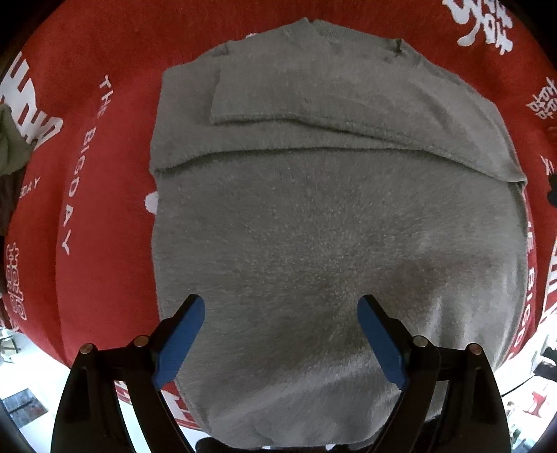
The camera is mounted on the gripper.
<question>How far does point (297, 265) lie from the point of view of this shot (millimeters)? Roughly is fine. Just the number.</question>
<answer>156</answer>
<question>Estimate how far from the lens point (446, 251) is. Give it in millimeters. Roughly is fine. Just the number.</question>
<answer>152</answer>
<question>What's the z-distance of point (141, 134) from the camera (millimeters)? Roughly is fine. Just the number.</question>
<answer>195</answer>
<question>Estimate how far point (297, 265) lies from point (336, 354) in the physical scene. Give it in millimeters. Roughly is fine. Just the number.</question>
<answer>77</answer>
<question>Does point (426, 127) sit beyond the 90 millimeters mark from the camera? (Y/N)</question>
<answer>Y</answer>
